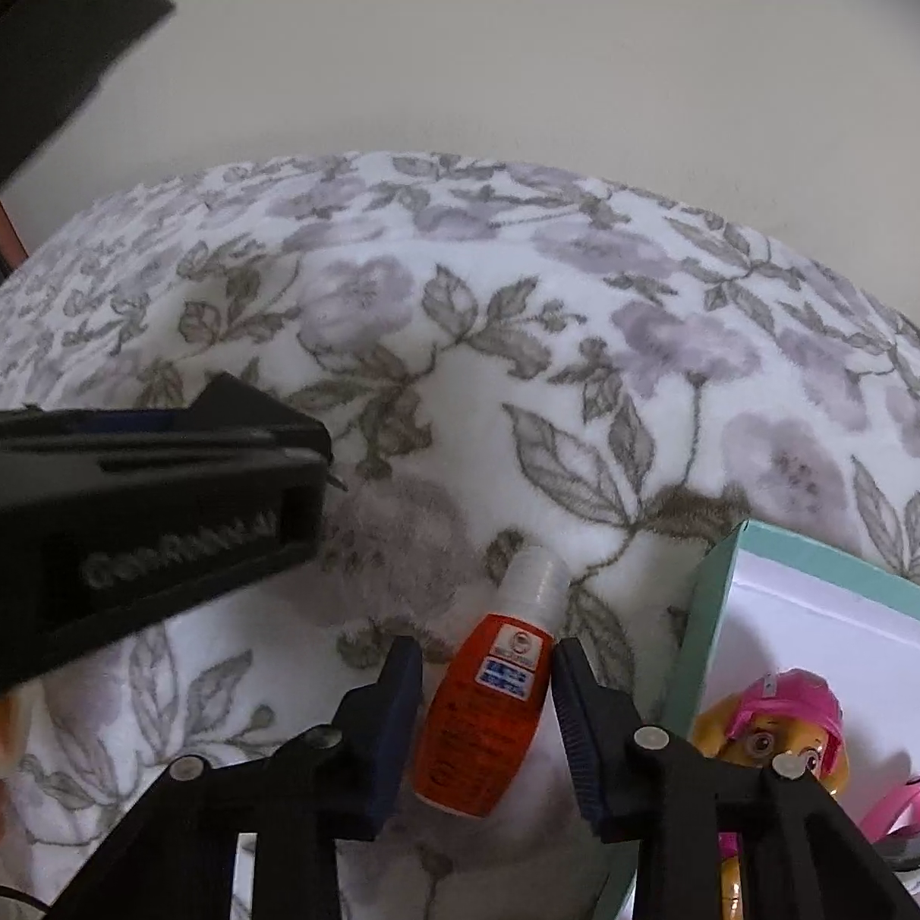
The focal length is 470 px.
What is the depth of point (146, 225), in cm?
29.1
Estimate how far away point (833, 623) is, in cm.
12.6
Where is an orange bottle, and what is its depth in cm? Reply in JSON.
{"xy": [480, 720], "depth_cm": 10.1}
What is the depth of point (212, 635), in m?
0.14
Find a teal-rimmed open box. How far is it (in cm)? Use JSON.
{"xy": [715, 590], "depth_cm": 11.2}
